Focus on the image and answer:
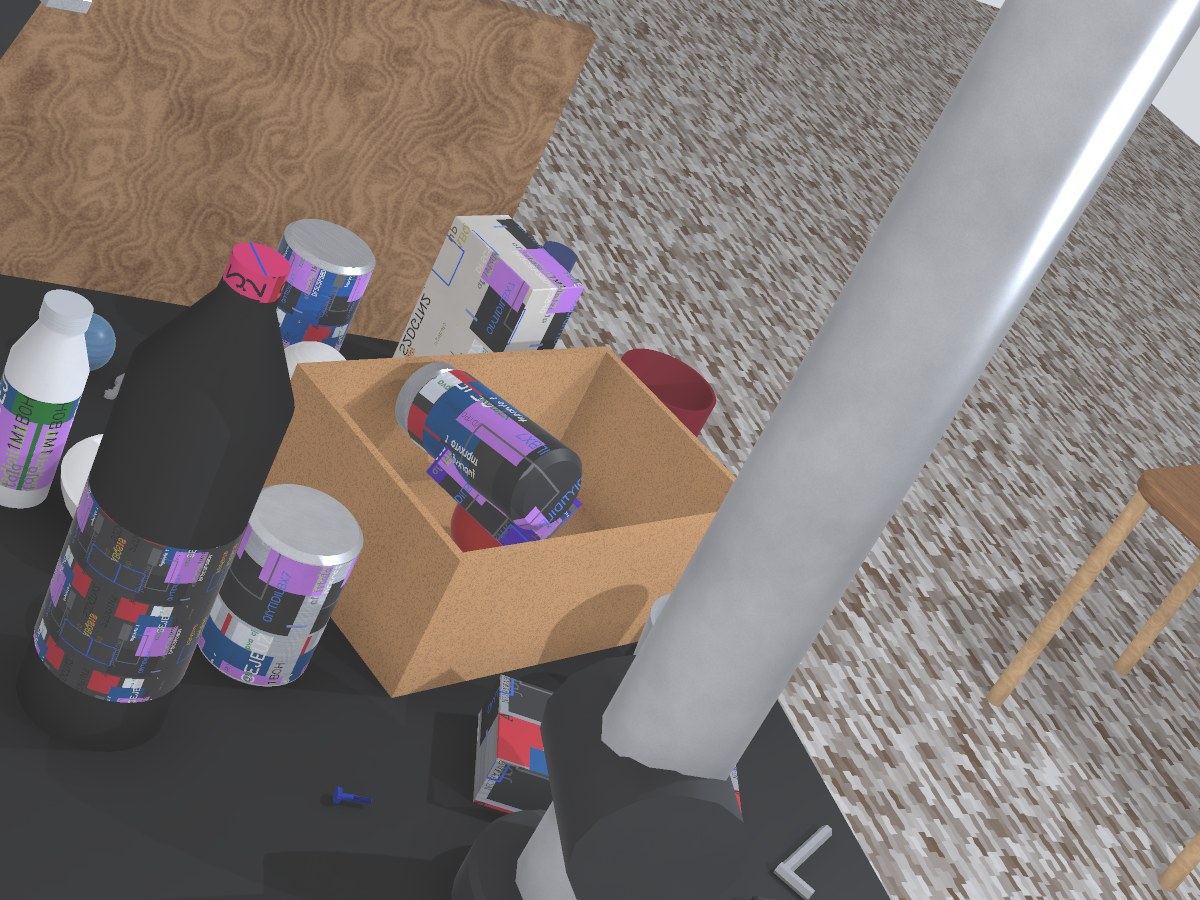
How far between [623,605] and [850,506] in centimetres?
44.6

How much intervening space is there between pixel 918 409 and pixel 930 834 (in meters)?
1.775

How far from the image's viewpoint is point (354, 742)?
1.105 meters

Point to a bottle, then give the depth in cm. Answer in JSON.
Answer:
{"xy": [41, 397], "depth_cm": 109.8}

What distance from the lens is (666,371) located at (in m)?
1.467

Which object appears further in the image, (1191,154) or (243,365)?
(1191,154)

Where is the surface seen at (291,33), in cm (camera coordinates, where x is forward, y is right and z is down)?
(160.6, -27.8, -37.6)

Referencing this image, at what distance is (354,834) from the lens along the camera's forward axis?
3.422 ft

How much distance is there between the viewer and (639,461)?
4.544 feet

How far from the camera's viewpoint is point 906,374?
80.3cm

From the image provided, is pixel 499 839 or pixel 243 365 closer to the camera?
pixel 243 365

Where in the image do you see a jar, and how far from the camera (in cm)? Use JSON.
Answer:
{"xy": [490, 444], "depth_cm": 118.7}

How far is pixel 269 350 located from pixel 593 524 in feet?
1.801

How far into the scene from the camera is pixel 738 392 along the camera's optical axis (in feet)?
10.867

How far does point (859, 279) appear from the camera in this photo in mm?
813

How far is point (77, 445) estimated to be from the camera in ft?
3.801

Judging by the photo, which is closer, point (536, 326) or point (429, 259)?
point (536, 326)

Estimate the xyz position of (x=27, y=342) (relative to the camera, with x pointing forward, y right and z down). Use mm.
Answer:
(1092, -351, -66)

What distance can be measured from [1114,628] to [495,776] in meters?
2.329
